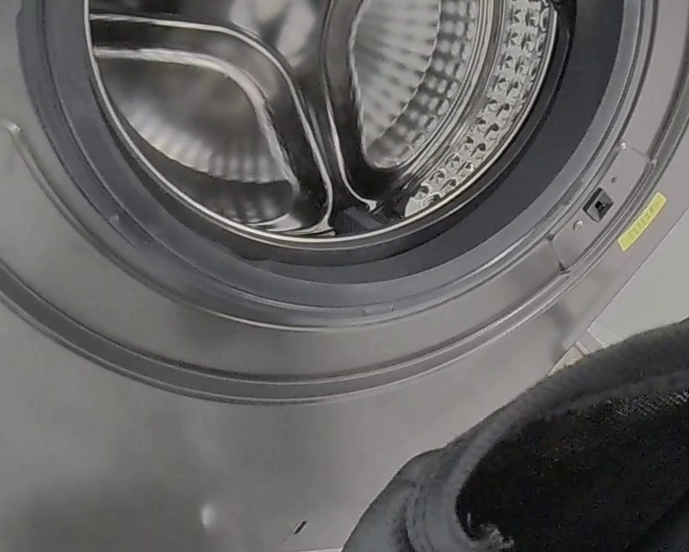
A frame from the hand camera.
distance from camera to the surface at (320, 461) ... 34.7 centimeters.
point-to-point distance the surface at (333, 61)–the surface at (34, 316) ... 38.3 centimeters.
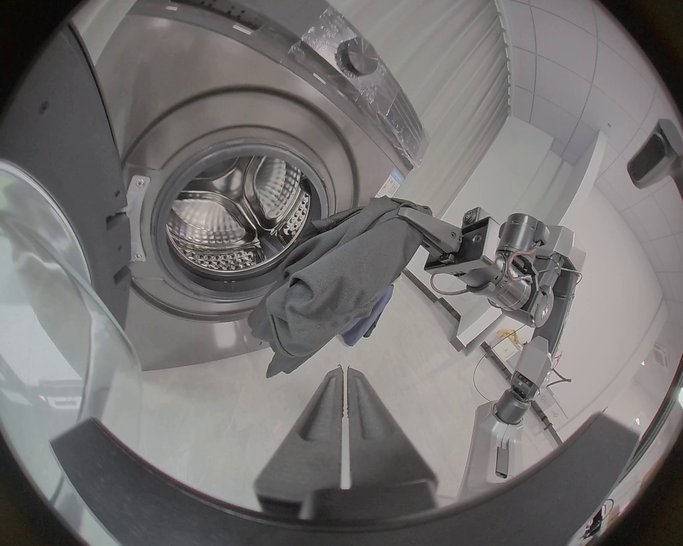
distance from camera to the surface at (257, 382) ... 50.4 centimeters.
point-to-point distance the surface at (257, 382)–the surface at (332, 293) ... 55.8 centimeters.
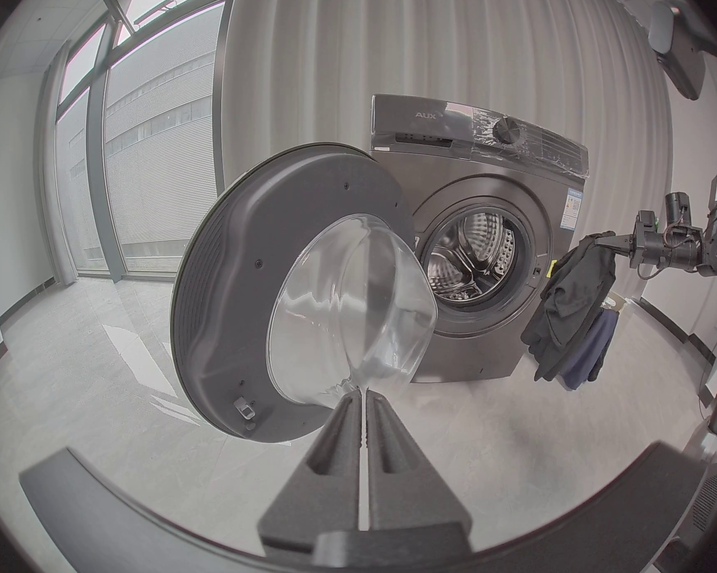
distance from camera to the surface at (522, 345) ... 61.7 centimeters.
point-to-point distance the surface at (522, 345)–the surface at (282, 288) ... 79.1 centimeters.
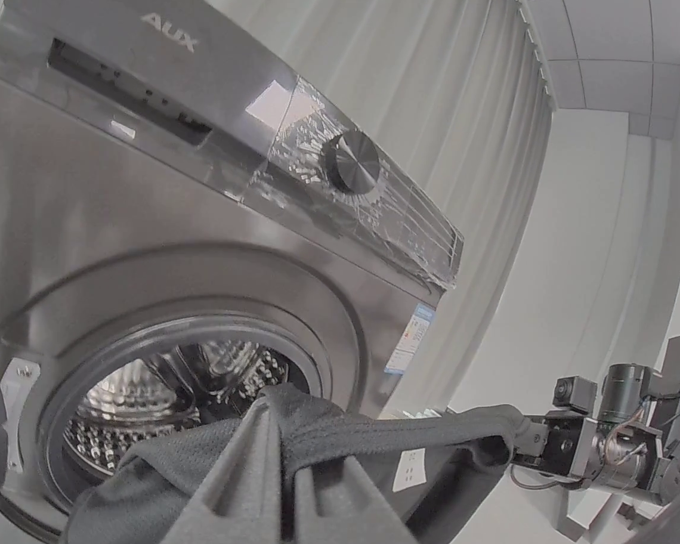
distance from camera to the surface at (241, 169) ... 20.9 centimeters.
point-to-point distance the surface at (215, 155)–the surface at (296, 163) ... 6.5 centimeters.
